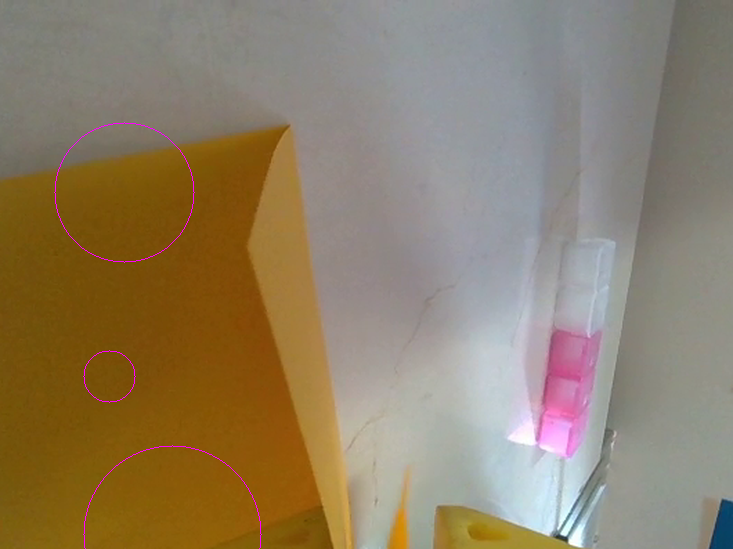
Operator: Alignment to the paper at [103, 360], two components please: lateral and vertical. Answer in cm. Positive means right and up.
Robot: [-5.3, +2.3]
